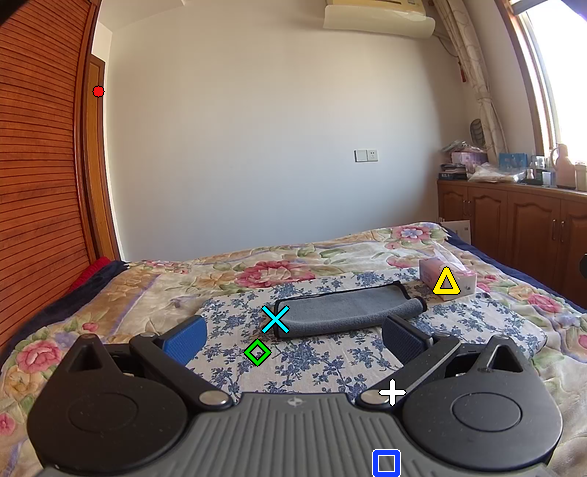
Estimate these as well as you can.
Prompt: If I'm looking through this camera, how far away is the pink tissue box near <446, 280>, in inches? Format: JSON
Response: {"value_in": 20.7}

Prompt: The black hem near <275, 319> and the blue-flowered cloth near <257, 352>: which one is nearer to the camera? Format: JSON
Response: {"value": "blue-flowered cloth"}

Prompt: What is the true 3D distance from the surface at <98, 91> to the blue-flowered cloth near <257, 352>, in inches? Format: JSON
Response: {"value_in": 88.9}

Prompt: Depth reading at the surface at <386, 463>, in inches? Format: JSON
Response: {"value_in": 1.5}

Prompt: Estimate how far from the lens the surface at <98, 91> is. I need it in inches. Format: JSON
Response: {"value_in": 54.8}

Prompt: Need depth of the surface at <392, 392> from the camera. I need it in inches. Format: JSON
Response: {"value_in": 2.4}

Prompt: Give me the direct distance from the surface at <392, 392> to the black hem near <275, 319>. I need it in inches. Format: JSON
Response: {"value_in": 19.3}

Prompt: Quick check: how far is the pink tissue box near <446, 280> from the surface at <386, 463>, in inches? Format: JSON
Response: {"value_in": 22.6}

